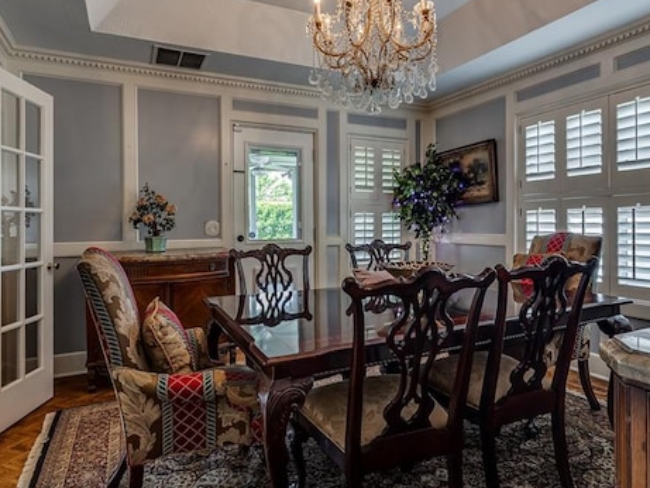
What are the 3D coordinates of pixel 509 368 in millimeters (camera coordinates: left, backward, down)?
(-816, -1973, 548)

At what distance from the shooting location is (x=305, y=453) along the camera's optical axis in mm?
2362

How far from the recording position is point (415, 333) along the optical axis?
146 centimetres

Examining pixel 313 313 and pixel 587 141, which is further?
pixel 587 141

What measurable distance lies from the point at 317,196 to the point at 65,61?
2.36 m

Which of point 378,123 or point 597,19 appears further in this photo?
point 378,123

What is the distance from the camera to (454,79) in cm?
413

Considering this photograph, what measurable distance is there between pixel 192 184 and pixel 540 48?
3067mm

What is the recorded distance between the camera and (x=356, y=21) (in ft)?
8.29

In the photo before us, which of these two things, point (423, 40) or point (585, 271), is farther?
point (423, 40)

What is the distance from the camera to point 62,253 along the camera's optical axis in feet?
12.1

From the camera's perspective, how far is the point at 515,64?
3.73 m

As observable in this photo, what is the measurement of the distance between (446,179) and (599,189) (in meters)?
1.49

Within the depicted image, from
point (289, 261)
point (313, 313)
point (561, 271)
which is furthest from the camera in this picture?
point (289, 261)

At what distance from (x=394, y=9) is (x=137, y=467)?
8.08 ft

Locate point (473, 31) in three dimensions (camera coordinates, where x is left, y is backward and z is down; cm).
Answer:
(-119, -355, -170)

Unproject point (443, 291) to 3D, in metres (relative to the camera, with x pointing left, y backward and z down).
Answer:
(-0.37, -1.41, 0.15)

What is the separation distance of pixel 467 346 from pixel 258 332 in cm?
81

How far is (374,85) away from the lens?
2.65 metres

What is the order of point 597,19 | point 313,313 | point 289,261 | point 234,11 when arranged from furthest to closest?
point 289,261
point 234,11
point 597,19
point 313,313

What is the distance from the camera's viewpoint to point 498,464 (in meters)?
2.17

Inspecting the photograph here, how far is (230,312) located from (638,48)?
3208 millimetres

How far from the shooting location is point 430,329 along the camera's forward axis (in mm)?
1476
